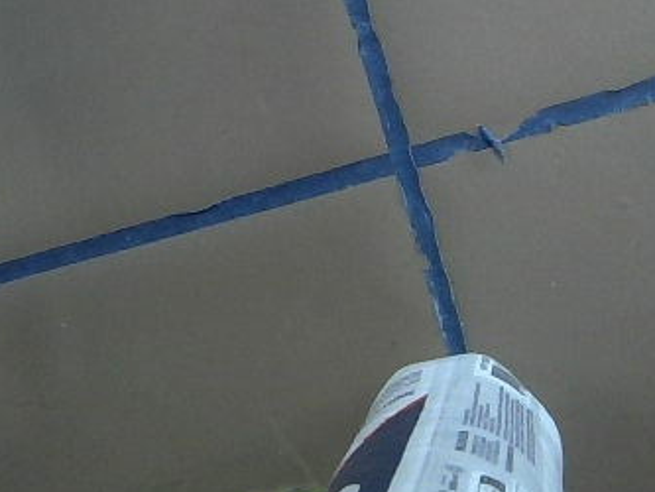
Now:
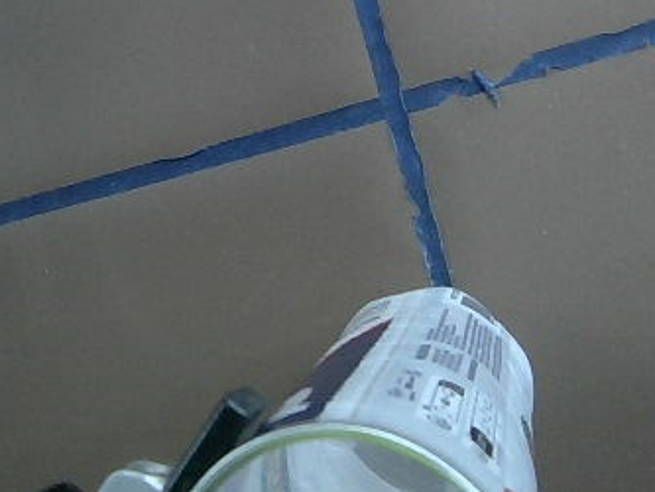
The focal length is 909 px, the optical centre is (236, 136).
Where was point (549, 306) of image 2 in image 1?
[559, 357]
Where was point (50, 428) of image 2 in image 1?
[69, 479]
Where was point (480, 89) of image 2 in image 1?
[488, 145]
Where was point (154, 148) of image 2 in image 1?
[169, 203]
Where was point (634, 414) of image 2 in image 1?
[645, 463]
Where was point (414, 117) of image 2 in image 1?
[423, 172]
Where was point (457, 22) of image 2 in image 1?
[463, 79]
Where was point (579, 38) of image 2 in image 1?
[583, 95]
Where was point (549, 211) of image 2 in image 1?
[557, 264]
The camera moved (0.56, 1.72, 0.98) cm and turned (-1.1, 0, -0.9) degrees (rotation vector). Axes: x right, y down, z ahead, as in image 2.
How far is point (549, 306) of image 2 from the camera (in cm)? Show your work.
Same point in image 1: (559, 357)
Lens distortion: small
Without the rotation = (559, 357) rotated by (1.1, 0, 0.9) degrees = (554, 344)
Disparity in y = 344 - 306 = 38 px
Pixels from centre = 344 - 136 = 208 px
Depth = (focal length × move down - pixels from centre × move ahead) / disparity = (909 × 1.72 - 208 × 0.98) / 38 = (1563.48 - 203.84) / 38 = 1359.64 / 38 = 35.8 cm
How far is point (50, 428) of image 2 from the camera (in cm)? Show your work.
Same point in image 1: (69, 479)
Lens distortion: small
Without the rotation = (69, 479) rotated by (1.1, 0, 0.9) degrees = (65, 457)
Disparity in y = 457 - 428 = 29 px
Pixels from centre = 457 - 136 = 321 px
Depth = (focal length × move down - pixels from centre × move ahead) / disparity = (909 × 1.72 - 321 × 0.98) / 29 = (1563.48 - 314.58) / 29 = 1248.9 / 29 = 43.1 cm
